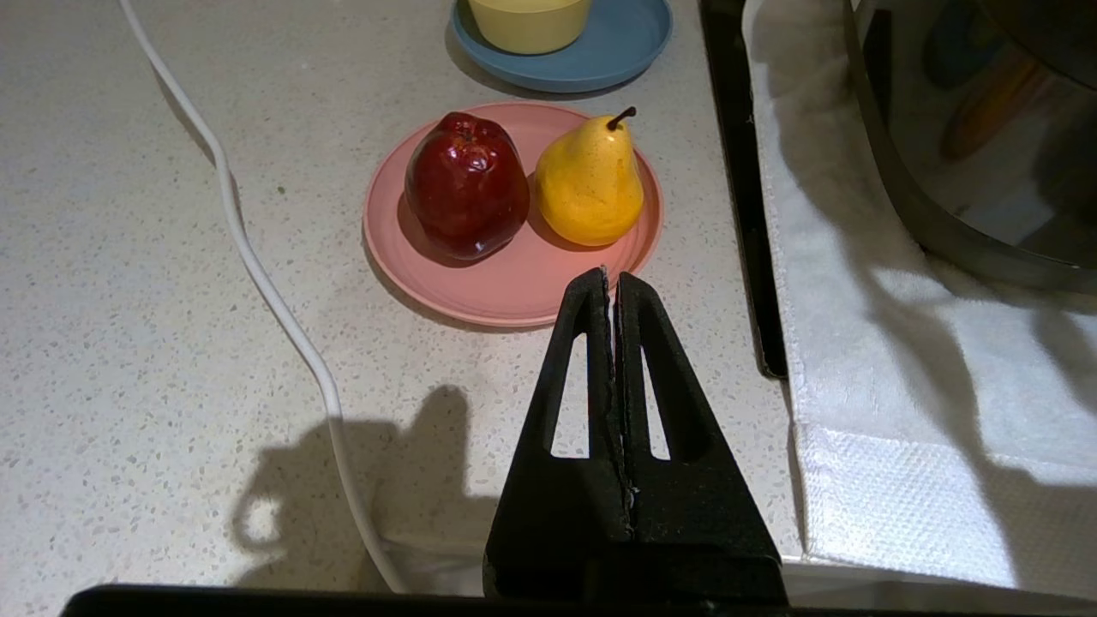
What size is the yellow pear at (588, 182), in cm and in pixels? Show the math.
Physical span ≈ 7.2 cm
Edge pixels: (583, 123), (595, 245)
Span in the image = √((595 − 583)² + (245 − 123)²) = 123 px
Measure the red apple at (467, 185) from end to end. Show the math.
Physical span ≈ 7.4 cm
Edge pixels: (432, 129), (504, 244)
Span in the image = √((504 − 432)² + (244 − 129)²) = 136 px
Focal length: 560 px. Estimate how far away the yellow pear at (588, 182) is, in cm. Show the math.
Depth = focal length × physical span ÷ span in the image = 560 × 7.2 ÷ 123 = 32.8 cm
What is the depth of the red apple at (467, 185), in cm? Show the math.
Depth = focal length × physical span ÷ span in the image = 560 × 7.4 ÷ 136 = 30.5 cm
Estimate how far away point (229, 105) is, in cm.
41.9
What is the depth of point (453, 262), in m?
0.343
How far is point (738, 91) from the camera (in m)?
0.443
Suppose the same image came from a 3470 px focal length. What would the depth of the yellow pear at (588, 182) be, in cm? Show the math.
Depth = focal length × physical span ÷ span in the image = 3470 × 7.2 ÷ 123 = 203.1 cm
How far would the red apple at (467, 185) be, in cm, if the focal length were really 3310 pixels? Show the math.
Depth = focal length × physical span ÷ span in the image = 3310 × 7.4 ÷ 136 = 180.1 cm
